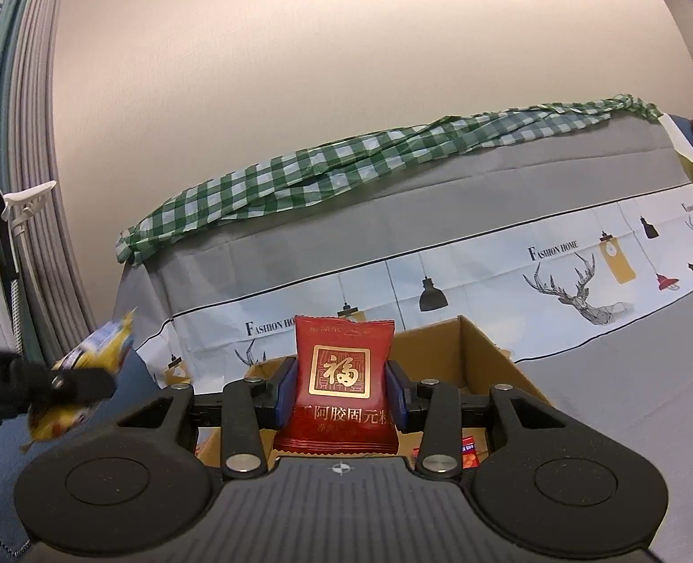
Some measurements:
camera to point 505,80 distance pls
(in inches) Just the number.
29.1
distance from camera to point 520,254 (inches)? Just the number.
24.7
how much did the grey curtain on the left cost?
can't tell from the photo
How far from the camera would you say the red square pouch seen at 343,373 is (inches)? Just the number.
5.3
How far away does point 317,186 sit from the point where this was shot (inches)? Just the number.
26.4
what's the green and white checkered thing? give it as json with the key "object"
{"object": "checkered cloth"}
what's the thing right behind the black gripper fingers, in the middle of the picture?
it's an open cardboard box.
